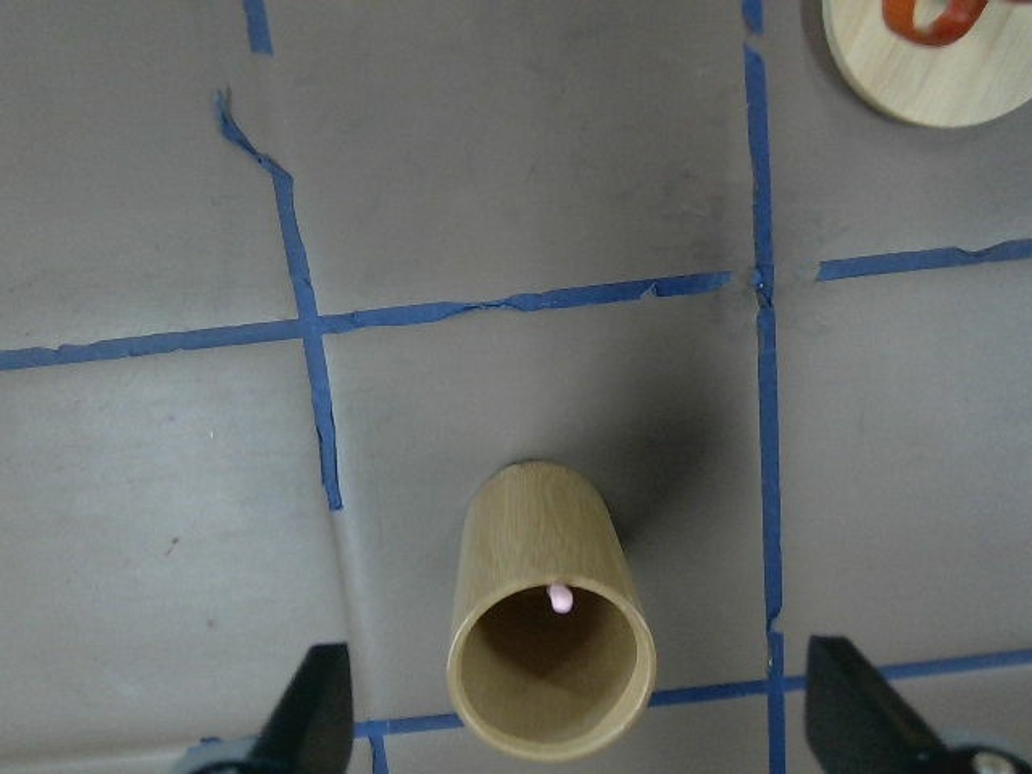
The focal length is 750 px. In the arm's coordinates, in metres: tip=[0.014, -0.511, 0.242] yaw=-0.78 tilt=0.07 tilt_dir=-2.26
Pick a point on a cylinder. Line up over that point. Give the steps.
Cylinder: at (549, 639)
Spot straight below the gripper: (540, 422)
Gap right in the picture: about 0.001 m
Gap up in the picture: about -0.102 m
Picture right, in the arm's axes = (cos(yaw), sin(yaw)) = (cos(-0.78), sin(-0.78)) = (0.711, -0.703)
Picture up, in the arm's axes = (-sin(yaw), cos(yaw)) = (0.703, 0.711)
Move = gap right * picture right + gap up * picture up = 0.001 * (0.711, -0.703) + (-0.102) * (0.703, 0.711) = (-0.071, -0.073) m
Goal = tip + move = (0.014, -0.511) + (-0.071, -0.073) = (-0.057, -0.584) m
Length of the move = sqrt((-0.071)^2 + (-0.073)^2) = 0.102 m
Lined up to begin with (within 0.02 m)? 0.102 >= 0.02, so no
